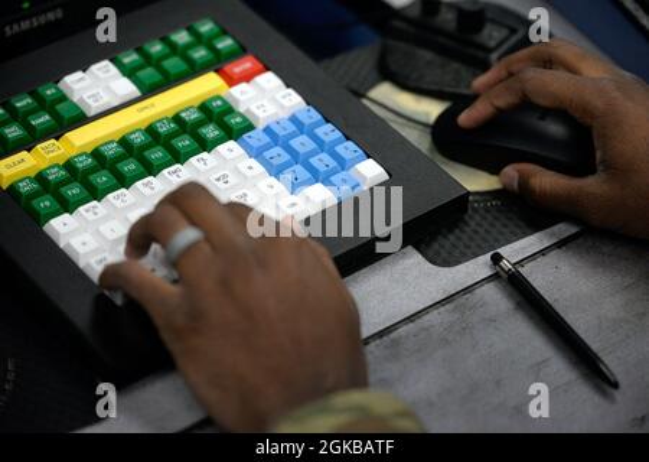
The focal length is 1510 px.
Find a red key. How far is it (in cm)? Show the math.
Position in the image: (241, 71)
Edges: (222, 77), (261, 64)
Span in pixels = √((261 − 222)² + (77 − 64)²) = 41 px
True span ≈ 2.9 cm
Distance = focal length × true span ÷ span in pixels = 1510 × 2.9 ÷ 41 = 106.8 cm
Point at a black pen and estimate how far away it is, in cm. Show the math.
Position in the image: (554, 319)
Edges: (492, 254), (619, 387)
Span in pixels = √((619 − 492)² + (387 − 254)²) = 184 px
True span ≈ 11.7 cm
Distance = focal length × true span ÷ span in pixels = 1510 × 11.7 ÷ 184 = 96.0 cm
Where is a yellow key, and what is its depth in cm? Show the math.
Position in the image: (143, 113)
Edges: (64, 146), (222, 80)
Span in pixels = √((222 − 64)² + (146 − 80)²) = 171 px
True span ≈ 11.6 cm
Distance = focal length × true span ÷ span in pixels = 1510 × 11.6 ÷ 171 = 102.4 cm
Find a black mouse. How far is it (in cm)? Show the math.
Position in the image: (518, 140)
Edges: (433, 134), (593, 146)
Span in pixels = √((593 − 433)² + (146 − 134)²) = 160 px
True span ≈ 11.2 cm
Distance = focal length × true span ÷ span in pixels = 1510 × 11.2 ÷ 160 = 105.7 cm
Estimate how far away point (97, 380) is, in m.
0.93
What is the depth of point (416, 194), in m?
1.00
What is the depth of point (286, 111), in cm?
103.3
